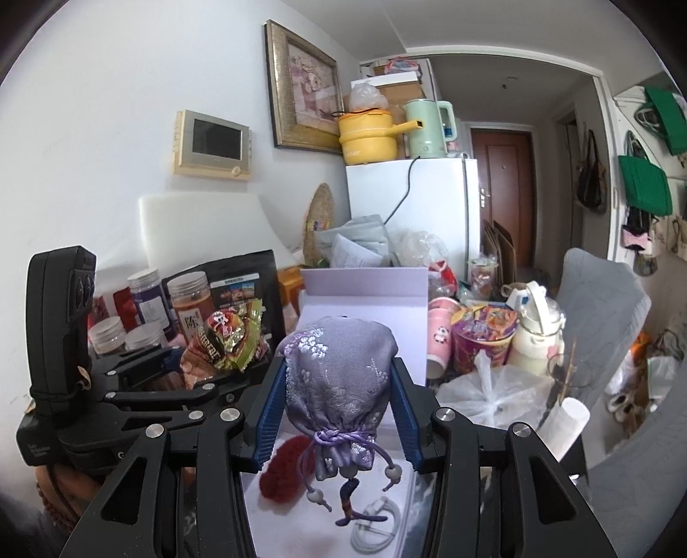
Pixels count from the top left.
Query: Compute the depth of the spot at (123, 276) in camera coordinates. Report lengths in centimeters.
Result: 36 centimeters.
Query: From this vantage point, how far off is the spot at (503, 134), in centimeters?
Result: 259 centimeters.
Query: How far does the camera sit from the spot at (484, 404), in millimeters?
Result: 268 millimeters.
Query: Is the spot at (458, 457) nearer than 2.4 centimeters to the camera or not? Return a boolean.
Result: False
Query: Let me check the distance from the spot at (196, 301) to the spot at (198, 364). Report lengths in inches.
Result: 7 inches.
